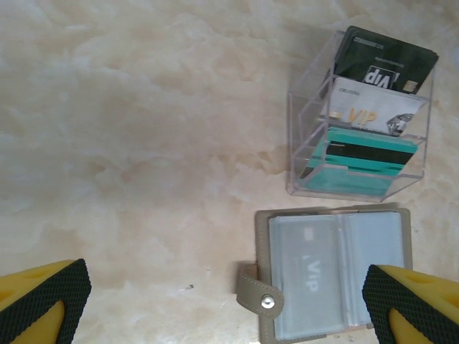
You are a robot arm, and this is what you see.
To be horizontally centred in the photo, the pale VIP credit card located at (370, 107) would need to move left.
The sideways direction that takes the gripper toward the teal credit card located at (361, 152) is right.
